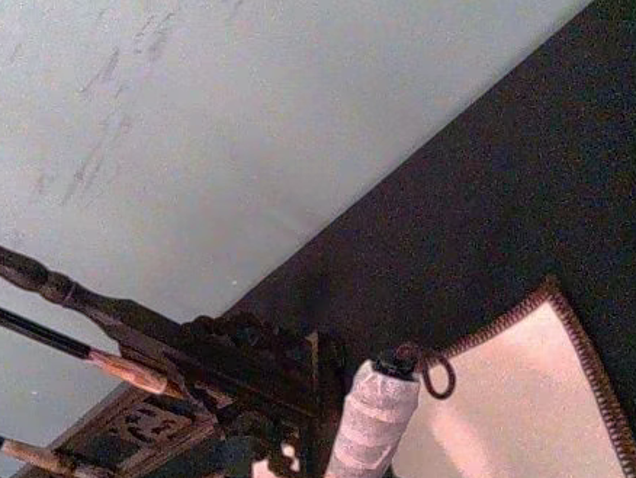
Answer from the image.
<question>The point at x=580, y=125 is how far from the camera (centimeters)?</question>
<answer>28.0cm</answer>
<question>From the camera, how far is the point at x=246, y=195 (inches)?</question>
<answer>16.1in</answer>
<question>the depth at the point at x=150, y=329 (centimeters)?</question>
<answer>24.3cm</answer>
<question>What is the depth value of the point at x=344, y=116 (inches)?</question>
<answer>14.5in</answer>
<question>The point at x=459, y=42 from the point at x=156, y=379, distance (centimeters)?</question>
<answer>24.7cm</answer>
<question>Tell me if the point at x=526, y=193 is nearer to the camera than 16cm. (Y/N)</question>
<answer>N</answer>
